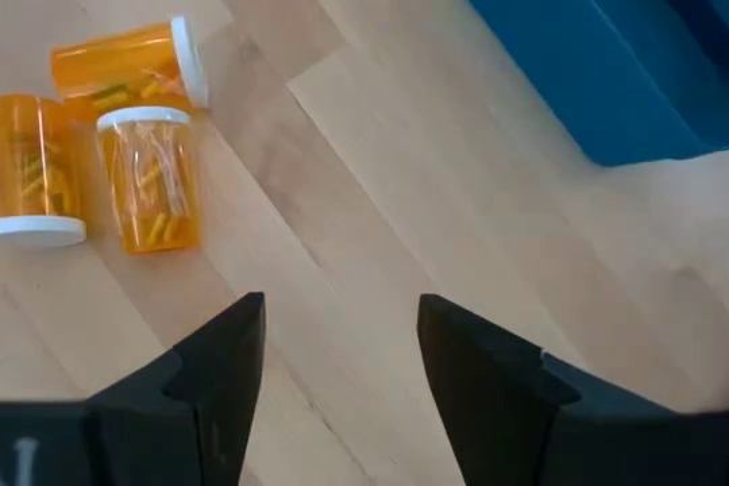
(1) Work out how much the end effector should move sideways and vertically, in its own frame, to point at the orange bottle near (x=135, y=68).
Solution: The in-plane displacement from the gripper axis to the orange bottle near (x=135, y=68) amounts to 90 millimetres left and 61 millimetres up.
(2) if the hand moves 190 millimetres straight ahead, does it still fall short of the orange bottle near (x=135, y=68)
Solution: No.
